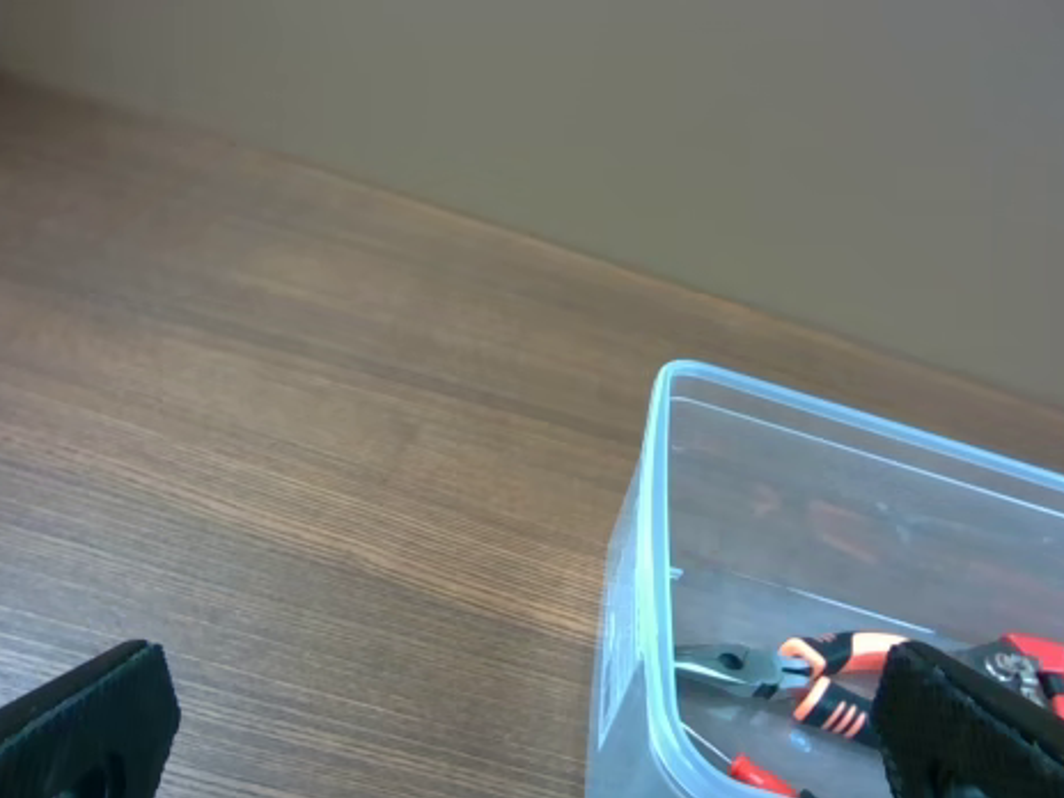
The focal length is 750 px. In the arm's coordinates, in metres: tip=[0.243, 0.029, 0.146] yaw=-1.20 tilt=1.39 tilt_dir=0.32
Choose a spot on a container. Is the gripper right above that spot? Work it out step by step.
Container: pixel (817, 519)
Where the gripper would land: below the picture
Error right in the picture ≈ 0.167 m
Error up in the picture ≈ 0.187 m
Picture right, in the arm's axes = (cos(yaw), sin(yaw)) = (cos(-1.20), sin(-1.20)) = (0.362, -0.932)
Picture up, in the arm's axes = (-sin(yaw), cos(yaw)) = (0.932, 0.362)
Move = error right · picture right + error up · picture up = 0.167 · (0.362, -0.932) + 0.187 · (0.932, 0.362) = (0.235, -0.088) m
Goal = tip + move = (0.243, 0.029) + (0.235, -0.088) = (0.478, -0.059) m
Distance to move = √(0.235² + (-0.088)²) = 0.251 m
Lined up (within 0.02 m)? 0.251 ≥ 0.02, so no
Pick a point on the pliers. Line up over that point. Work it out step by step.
Pliers: pixel (1030, 663)
Where the gripper would land: below the picture
Error right in the picture ≈ 0.266 m
Error up in the picture ≈ 0.140 m
Picture right, in the arm's axes = (cos(yaw), sin(yaw)) = (cos(-1.20), sin(-1.20)) = (0.362, -0.932)
Picture up, in the arm's axes = (-sin(yaw), cos(yaw)) = (0.932, 0.362)
Move = error right · picture right + error up · picture up = 0.266 · (0.362, -0.932) + 0.140 · (0.932, 0.362) = (0.227, -0.197) m
Goal = tip + move = (0.243, 0.029) + (0.227, -0.197) = (0.470, -0.168) m
Distance to move = √(0.227² + (-0.197)²) = 0.301 m
Lined up already (within 0.02 m)? 0.301 ≥ 0.02, so no
